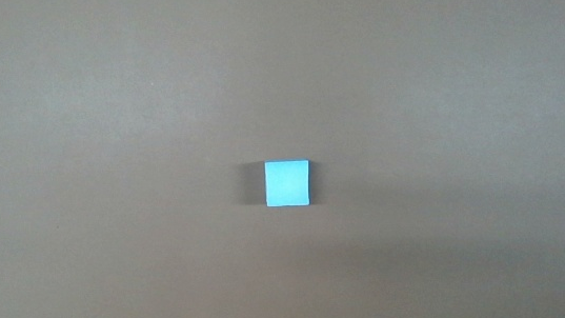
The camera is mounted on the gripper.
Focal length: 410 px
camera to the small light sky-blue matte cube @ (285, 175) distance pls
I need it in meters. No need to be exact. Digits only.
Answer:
0.56
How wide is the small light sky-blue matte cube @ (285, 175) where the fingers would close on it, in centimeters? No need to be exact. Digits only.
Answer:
6
